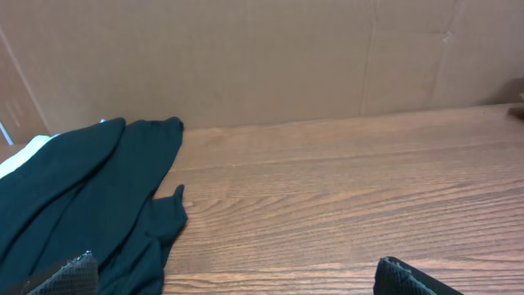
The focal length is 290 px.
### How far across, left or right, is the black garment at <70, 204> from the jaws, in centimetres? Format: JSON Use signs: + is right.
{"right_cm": -21.3}

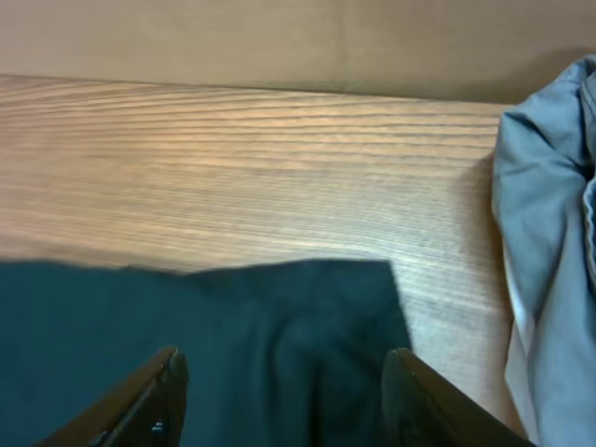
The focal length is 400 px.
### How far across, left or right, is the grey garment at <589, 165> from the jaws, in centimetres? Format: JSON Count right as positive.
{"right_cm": 14.8}

